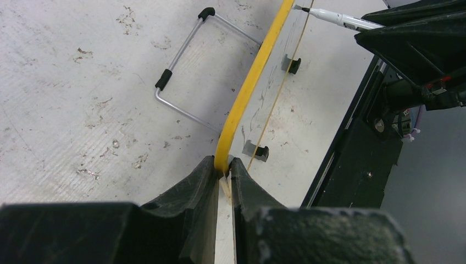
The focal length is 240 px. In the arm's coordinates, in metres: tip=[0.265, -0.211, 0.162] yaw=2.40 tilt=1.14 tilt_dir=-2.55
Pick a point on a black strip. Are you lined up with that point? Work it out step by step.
Black strip: pixel (162, 82)
Spot straight below the gripper: (169, 171)
Offset right in the picture: about -0.017 m
Offset up in the picture: about 0.108 m
Picture right, in the arm's axes = (cos(yaw), sin(yaw)) = (cos(2.40), sin(2.40)) = (-0.737, 0.675)
Picture up, in the arm's axes = (-sin(yaw), cos(yaw)) = (-0.675, -0.737)
Move = offset right * picture right + offset up * picture up = -0.017 * (-0.737, 0.675) + 0.108 * (-0.675, -0.737) = (-0.060, -0.091) m
New position = tip + move = (0.265, -0.211) + (-0.060, -0.091) = (0.205, -0.302) m
Length of the move = sqrt((-0.060)^2 + (-0.091)^2) = 0.109 m
Lined up (within 0.02 m)? 0.109 >= 0.02, so no
